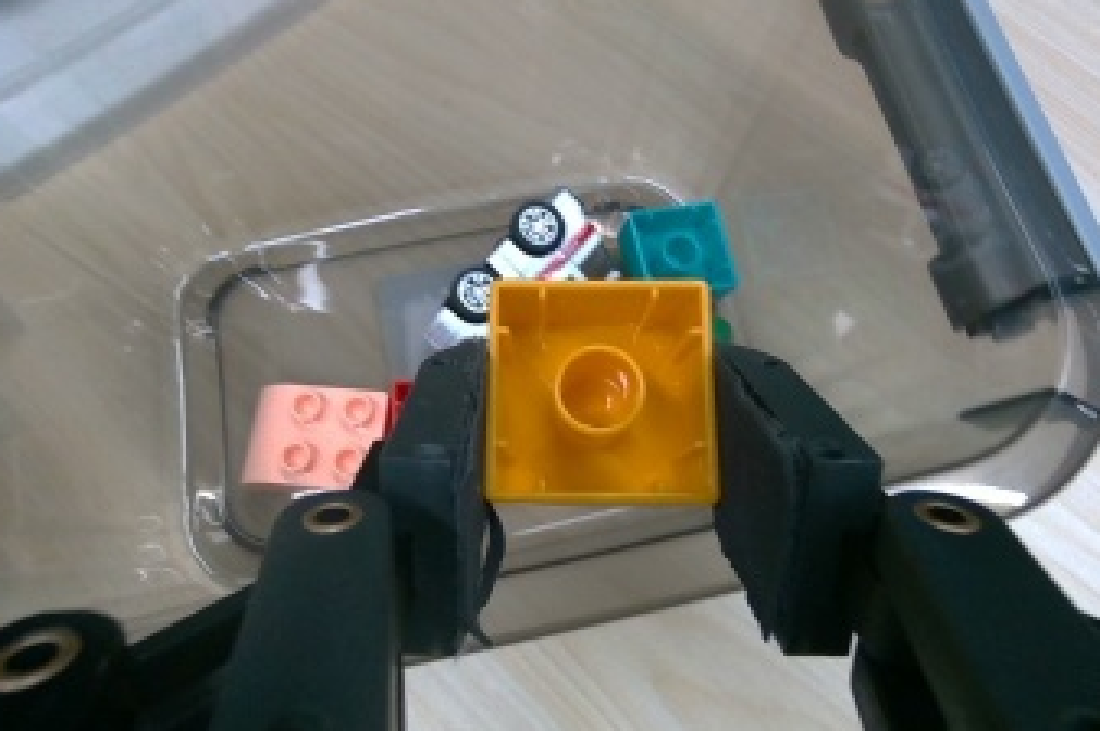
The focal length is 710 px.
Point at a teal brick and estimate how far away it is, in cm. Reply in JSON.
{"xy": [680, 249], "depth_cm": 24.2}
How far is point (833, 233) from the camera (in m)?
0.271
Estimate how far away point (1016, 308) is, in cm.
13.0
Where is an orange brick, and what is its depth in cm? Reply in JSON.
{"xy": [598, 389], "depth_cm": 10.6}
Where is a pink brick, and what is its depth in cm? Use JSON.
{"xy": [311, 438], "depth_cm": 21.9}
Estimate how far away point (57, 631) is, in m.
0.059
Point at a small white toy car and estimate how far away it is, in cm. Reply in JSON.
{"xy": [530, 252], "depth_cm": 21.6}
